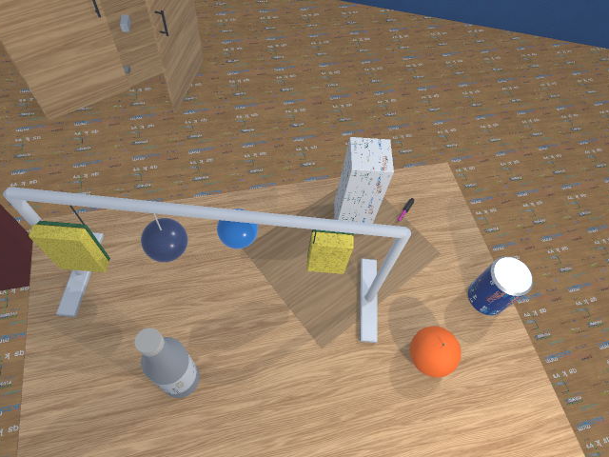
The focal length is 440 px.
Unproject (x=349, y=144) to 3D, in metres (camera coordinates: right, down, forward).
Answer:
(0.076, -0.142, 0.743)

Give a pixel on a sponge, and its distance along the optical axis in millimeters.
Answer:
[329, 251], 657 millimeters

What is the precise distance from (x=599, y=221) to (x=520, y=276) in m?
1.713

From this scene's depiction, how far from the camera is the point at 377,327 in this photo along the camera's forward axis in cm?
78.5

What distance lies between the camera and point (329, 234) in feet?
2.136

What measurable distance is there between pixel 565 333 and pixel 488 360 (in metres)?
1.278

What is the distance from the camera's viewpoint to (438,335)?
71.9cm

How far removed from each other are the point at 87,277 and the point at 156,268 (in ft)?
0.382

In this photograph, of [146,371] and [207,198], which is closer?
[146,371]

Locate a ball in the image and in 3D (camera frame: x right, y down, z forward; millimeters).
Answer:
(236, 233), at (-91, 7, 595)

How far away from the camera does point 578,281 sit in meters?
1.920

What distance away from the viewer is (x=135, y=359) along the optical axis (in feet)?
2.429

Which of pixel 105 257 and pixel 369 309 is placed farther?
pixel 369 309

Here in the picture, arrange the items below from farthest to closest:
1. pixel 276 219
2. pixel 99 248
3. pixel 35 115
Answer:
pixel 35 115 → pixel 99 248 → pixel 276 219

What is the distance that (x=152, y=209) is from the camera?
580 mm

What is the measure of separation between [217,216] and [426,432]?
48.7 cm

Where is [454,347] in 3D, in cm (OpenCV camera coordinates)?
(24.4, 19.3, 71.3)

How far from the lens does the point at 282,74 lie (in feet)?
7.939

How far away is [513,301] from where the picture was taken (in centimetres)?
75.4
